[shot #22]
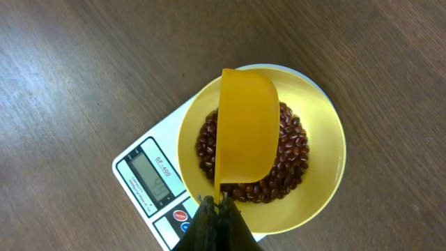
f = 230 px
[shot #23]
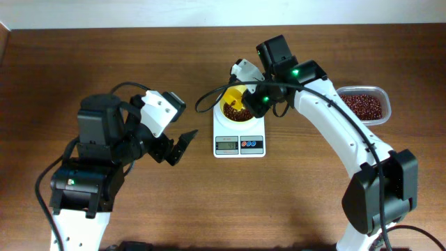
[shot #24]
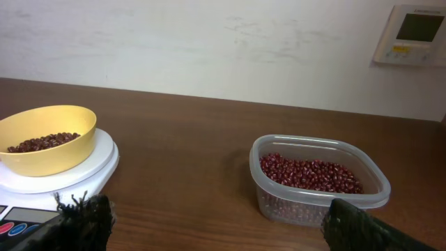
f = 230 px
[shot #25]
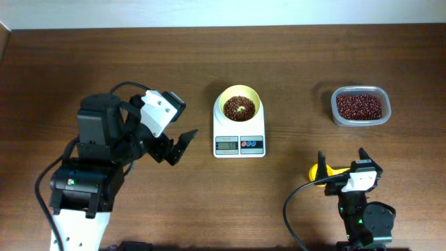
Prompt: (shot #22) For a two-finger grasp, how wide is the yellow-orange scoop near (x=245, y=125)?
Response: 0.029 m

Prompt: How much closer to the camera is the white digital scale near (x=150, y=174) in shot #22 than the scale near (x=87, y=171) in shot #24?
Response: 0.060 m

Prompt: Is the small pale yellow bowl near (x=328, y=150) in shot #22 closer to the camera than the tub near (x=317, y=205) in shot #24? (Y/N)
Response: Y

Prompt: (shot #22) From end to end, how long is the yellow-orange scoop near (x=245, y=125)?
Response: 0.056 m

